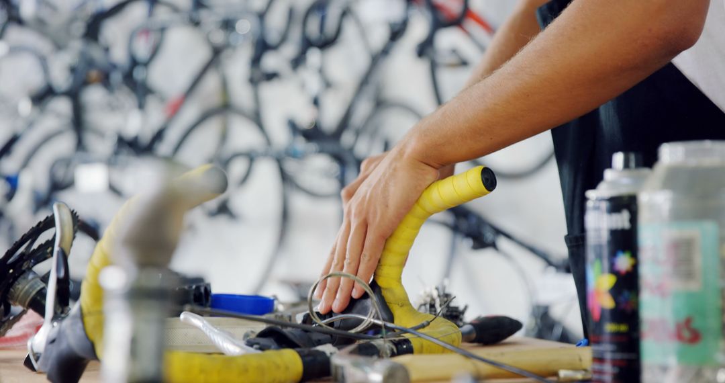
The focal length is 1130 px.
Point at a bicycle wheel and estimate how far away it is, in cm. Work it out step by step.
Location: (242, 198)
Endpoints: (222, 108), (260, 289)
Span in the image = sqrt((260 - 222)**2 + (289 - 108)**2) = 185 px
Physical span ~ 61.5 cm
Distance = focal length * physical span / span in the image = 1130 * 61.5 / 185 = 375.6 cm
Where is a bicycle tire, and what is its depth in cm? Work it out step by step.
Location: (244, 180)
Endpoints: (211, 109), (278, 258)
Span in the image = sqrt((278 - 211)**2 + (258 - 109)**2) = 163 px
Physical span ~ 54.3 cm
Distance = focal length * physical span / span in the image = 1130 * 54.3 / 163 = 376.4 cm
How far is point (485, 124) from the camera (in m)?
1.201
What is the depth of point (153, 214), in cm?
83.0
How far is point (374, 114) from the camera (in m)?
3.668
